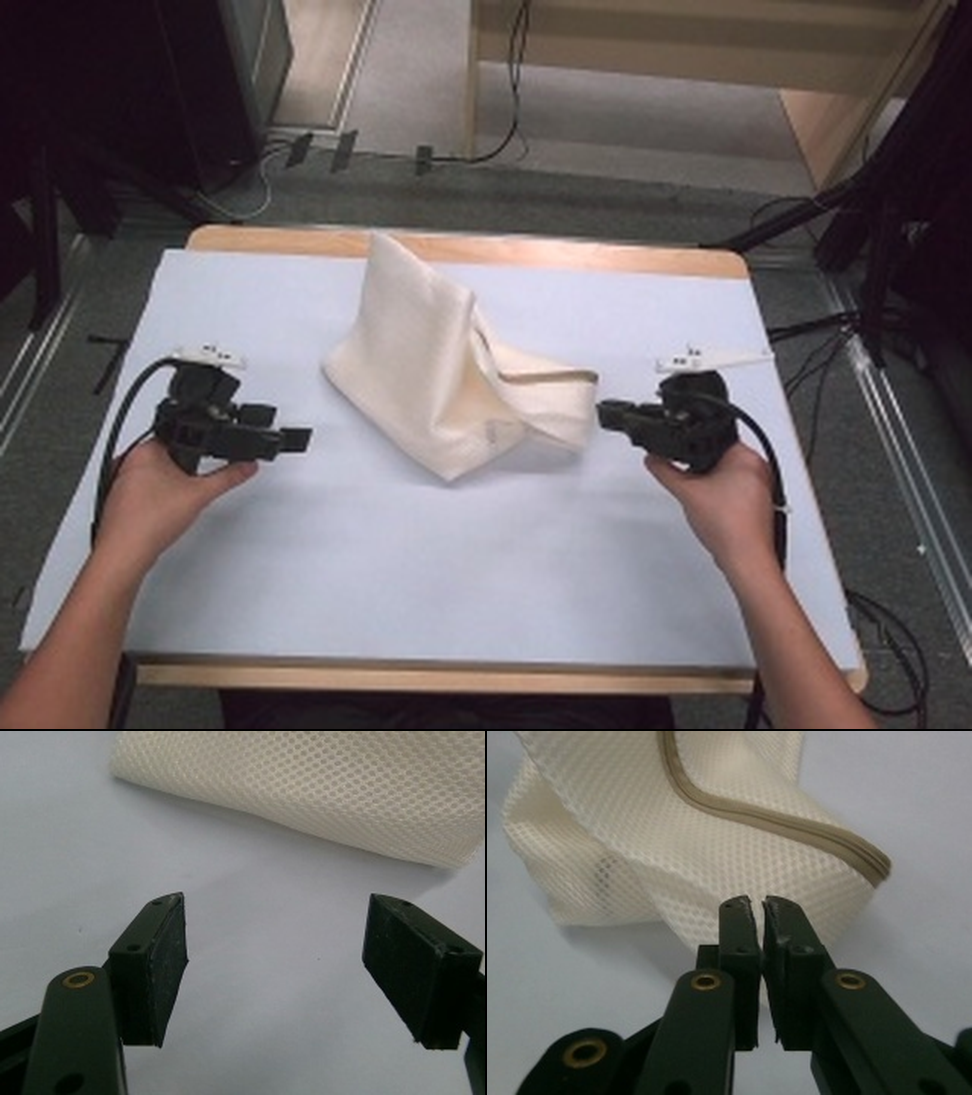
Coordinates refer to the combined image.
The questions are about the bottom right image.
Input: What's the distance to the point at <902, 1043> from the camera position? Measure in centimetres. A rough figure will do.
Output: 5 centimetres
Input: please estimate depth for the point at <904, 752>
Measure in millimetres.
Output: 268 millimetres
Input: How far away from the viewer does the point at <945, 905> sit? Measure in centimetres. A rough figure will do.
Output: 20 centimetres
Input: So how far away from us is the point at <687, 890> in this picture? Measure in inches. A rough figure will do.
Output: 6 inches
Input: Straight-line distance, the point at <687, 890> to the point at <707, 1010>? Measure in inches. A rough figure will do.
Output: 4 inches
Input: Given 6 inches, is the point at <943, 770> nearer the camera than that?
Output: No
